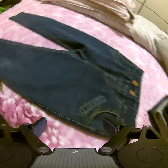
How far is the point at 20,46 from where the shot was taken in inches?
14.80

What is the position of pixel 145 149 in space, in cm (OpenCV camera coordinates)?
(4.2, 4.1, 5.1)

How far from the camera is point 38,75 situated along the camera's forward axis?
13.16 inches

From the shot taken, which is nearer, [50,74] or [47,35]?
[50,74]

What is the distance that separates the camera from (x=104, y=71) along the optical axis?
421 mm

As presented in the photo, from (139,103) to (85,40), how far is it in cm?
37.1

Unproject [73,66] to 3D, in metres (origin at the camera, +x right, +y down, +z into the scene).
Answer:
(-0.036, -0.064, 0.393)

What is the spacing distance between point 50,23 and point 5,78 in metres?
0.39

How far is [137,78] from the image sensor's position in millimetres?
457

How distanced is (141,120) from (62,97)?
0.977 ft

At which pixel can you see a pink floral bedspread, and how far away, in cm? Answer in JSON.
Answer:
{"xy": [20, 110], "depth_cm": 28.4}

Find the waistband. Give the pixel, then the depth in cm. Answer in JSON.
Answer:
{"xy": [135, 87], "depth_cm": 42.2}

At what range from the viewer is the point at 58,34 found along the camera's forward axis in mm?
460

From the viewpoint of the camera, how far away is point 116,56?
0.48 meters

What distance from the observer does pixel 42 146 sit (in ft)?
0.18

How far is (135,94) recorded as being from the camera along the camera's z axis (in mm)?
401

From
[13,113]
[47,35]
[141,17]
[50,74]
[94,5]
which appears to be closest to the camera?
[13,113]

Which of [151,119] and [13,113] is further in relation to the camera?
[151,119]

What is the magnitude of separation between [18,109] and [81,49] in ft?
1.13
